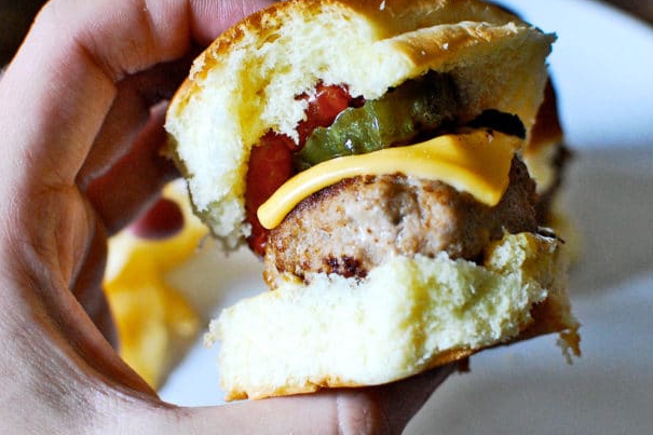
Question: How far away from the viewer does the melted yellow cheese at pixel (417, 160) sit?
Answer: 18.9cm

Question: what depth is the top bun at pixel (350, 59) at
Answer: 19.8cm

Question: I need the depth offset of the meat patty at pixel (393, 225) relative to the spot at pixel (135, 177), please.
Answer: -9.1cm

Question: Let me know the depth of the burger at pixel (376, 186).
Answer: 18.9cm

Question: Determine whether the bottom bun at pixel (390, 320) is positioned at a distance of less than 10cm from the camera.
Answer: No

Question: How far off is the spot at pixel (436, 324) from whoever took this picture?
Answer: 18.2cm

